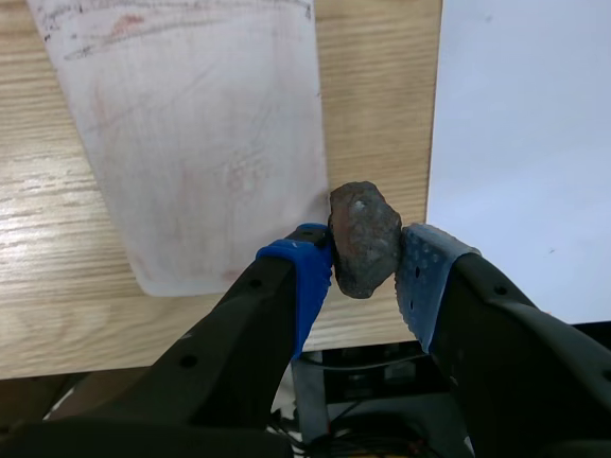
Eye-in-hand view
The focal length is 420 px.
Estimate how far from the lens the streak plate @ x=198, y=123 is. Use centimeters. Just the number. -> 10.9
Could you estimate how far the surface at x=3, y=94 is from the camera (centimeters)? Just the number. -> 11.3
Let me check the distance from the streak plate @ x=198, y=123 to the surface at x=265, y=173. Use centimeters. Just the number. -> 2.2
